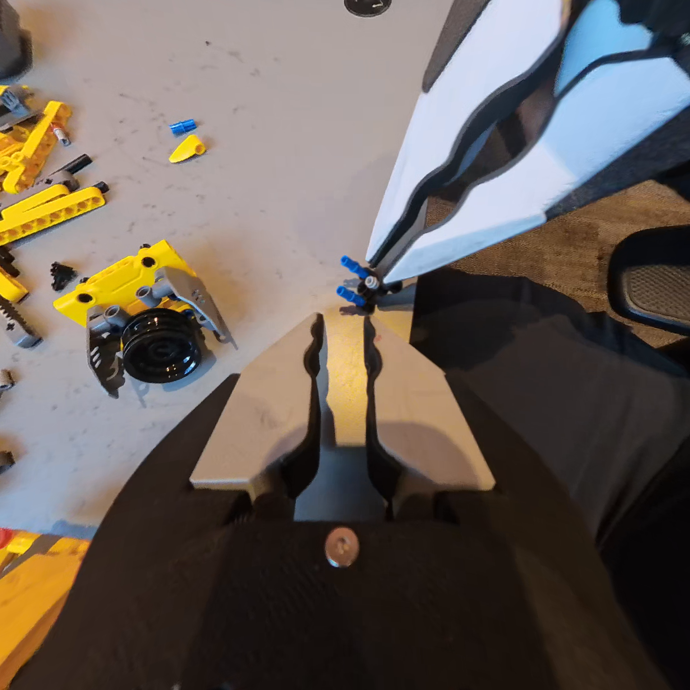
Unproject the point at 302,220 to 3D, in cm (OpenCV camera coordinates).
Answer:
(-2.6, -7.4, 17.3)

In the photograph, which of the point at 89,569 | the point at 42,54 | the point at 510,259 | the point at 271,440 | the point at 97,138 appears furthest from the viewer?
the point at 510,259

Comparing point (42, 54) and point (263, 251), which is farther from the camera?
point (42, 54)

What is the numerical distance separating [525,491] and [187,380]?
152 mm

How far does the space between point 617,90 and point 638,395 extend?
235mm

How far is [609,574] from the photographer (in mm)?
191

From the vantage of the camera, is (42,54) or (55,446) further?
(42,54)

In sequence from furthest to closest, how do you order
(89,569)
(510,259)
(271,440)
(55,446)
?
(510,259), (55,446), (271,440), (89,569)

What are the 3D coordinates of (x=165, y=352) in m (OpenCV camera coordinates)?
(-0.086, 0.004, 0.138)

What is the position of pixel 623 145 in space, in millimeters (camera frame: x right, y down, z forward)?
(81, -58, 84)

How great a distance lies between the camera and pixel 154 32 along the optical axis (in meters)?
0.215

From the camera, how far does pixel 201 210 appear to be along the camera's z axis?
0.177 meters

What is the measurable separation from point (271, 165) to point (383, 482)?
0.632 feet

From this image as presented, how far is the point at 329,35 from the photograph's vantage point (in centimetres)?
20.8

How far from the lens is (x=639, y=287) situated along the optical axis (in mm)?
200

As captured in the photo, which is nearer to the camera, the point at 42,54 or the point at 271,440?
the point at 271,440

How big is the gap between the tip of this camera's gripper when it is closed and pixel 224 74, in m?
0.200

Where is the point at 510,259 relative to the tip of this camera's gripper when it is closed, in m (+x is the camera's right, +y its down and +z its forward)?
(0.508, -0.246, 0.734)

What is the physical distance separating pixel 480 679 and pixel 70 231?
10.13 inches

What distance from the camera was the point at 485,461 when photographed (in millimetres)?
68

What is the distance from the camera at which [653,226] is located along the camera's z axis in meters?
0.899

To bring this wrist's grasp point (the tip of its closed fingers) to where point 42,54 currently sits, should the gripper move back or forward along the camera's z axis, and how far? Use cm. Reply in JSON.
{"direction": "forward", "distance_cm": 6.1}

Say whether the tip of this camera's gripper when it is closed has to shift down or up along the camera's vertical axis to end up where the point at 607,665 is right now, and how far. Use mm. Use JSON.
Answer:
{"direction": "down", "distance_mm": 58}

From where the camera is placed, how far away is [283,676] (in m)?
0.038

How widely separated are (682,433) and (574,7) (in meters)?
0.275

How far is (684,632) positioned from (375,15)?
427 mm

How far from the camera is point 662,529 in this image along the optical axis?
0.189m
